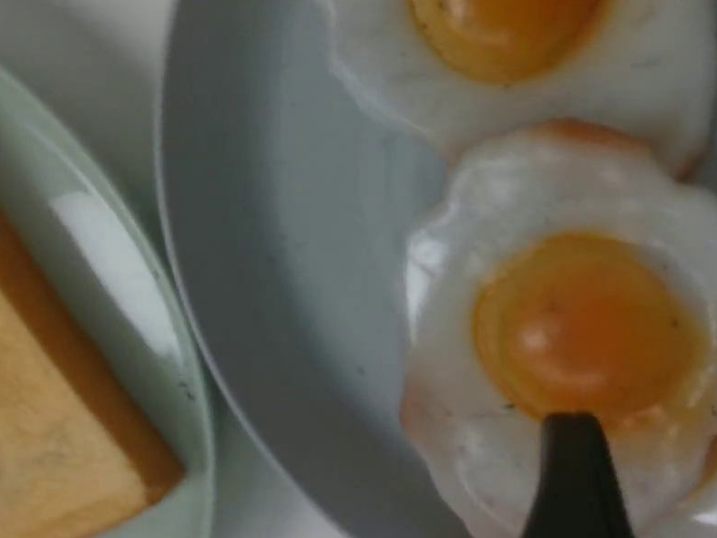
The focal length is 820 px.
pixel (457, 432) distance from viewpoint: 19 cm
pixel (130, 491) distance from viewpoint: 19 cm
pixel (304, 238) distance from viewpoint: 18 cm
pixel (366, 107) distance from viewpoint: 17 cm
pixel (243, 20) distance from viewpoint: 17 cm
pixel (130, 259) distance from viewpoint: 20 cm
